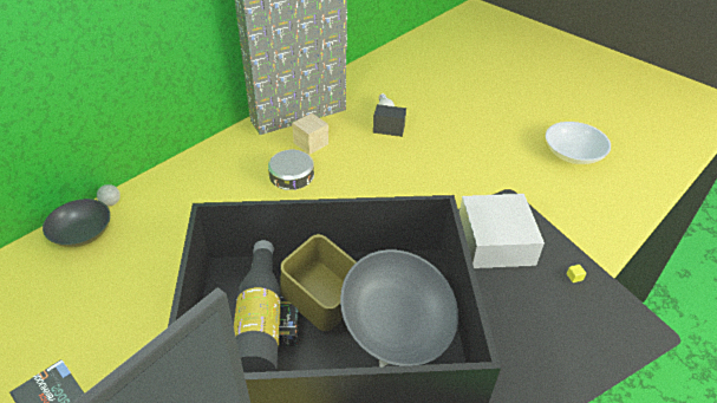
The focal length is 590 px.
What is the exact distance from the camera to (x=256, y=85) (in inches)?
44.41

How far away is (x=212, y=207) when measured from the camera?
2.896 feet

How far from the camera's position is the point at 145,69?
1009 millimetres

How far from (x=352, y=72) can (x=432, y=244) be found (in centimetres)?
57.6

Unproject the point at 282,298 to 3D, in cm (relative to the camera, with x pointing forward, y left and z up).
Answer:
(86.7, 11.2, -14.3)

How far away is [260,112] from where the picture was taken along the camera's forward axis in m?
1.172

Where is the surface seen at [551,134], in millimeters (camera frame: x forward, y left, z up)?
(1191, -387, 136)

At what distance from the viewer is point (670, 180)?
1129 mm

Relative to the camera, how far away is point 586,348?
33.66 inches

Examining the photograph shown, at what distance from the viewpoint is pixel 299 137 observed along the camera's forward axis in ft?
3.814

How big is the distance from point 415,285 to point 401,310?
43mm

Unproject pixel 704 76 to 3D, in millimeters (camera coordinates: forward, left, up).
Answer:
(1369, -796, 288)

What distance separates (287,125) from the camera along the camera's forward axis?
1.225 meters

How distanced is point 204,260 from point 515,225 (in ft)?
1.641

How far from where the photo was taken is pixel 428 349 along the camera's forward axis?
0.784m
